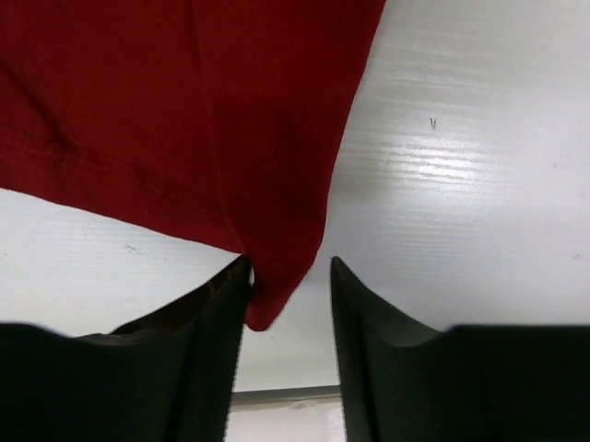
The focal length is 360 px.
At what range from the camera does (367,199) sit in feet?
0.57

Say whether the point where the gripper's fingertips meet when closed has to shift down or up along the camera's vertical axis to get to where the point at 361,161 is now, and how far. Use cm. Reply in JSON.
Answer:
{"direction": "up", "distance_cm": 4.4}

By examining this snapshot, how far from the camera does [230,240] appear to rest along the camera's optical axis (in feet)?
0.54

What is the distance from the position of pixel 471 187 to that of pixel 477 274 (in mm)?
65

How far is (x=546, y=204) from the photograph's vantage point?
0.19m

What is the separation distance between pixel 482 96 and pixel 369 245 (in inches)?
3.41

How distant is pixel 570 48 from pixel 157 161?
17.4 cm

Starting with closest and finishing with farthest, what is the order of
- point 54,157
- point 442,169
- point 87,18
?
point 87,18
point 54,157
point 442,169

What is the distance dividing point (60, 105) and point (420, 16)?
0.440 feet

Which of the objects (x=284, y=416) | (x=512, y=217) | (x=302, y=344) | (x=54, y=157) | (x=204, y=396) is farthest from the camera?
(x=284, y=416)

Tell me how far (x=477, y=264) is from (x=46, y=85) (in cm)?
22.2

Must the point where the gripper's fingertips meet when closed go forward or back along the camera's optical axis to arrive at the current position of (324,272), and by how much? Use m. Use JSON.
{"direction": "forward", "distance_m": 0.047}

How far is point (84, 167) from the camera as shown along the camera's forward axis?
0.459 ft

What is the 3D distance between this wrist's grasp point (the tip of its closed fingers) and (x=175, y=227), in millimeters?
54

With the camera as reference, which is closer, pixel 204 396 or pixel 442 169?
pixel 204 396

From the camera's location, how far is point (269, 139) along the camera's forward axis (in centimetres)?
14.1

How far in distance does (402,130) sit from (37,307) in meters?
0.20

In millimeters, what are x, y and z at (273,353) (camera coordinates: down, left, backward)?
(85, 19, -229)

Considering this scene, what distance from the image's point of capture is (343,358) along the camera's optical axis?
9.9 centimetres

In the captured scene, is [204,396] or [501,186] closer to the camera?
[204,396]

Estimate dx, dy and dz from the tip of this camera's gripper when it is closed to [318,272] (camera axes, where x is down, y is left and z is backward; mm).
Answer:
(10, -14, -46)

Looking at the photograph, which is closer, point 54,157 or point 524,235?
point 54,157

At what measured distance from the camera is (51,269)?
0.17m

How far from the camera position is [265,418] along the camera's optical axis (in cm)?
25.9

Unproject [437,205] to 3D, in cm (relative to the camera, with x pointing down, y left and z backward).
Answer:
(-0.6, -6.8, -18.2)

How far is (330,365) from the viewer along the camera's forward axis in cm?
24.5

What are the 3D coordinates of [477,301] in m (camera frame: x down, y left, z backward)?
(0.053, -0.111, -0.230)
